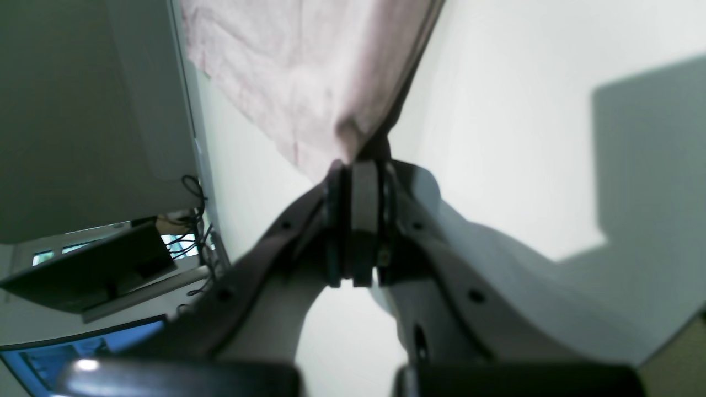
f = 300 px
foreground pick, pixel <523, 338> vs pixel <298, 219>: pixel <523, 338>
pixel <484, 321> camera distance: 5.8 cm
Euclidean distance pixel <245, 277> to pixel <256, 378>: 3.2 cm
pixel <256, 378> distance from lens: 3.9 cm
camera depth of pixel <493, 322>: 5.8 cm
